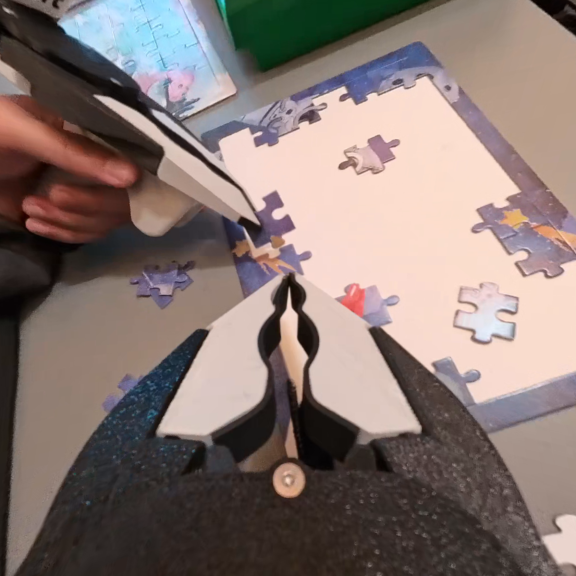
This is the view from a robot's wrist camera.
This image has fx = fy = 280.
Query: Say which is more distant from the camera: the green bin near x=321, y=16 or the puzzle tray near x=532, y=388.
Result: green bin
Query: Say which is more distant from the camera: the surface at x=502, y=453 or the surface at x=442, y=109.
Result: surface at x=442, y=109
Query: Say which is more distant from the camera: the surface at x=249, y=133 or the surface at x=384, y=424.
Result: surface at x=249, y=133
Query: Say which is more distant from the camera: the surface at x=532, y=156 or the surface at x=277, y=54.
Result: surface at x=277, y=54
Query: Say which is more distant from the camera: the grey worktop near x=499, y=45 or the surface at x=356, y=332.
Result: grey worktop near x=499, y=45
